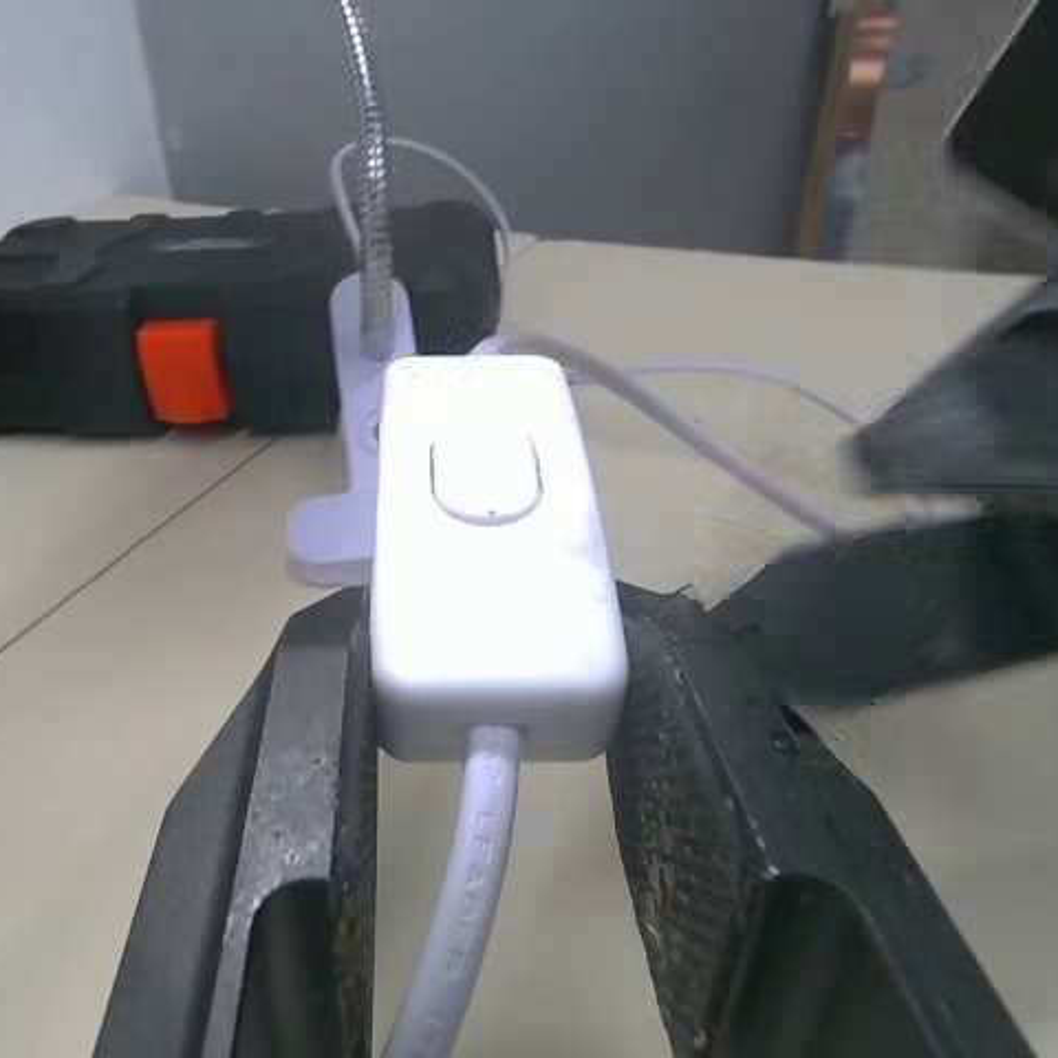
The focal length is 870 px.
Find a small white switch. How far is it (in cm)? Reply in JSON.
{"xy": [483, 468], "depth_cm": 9.3}
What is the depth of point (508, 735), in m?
0.079
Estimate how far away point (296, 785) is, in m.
0.065
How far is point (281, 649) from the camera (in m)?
0.077
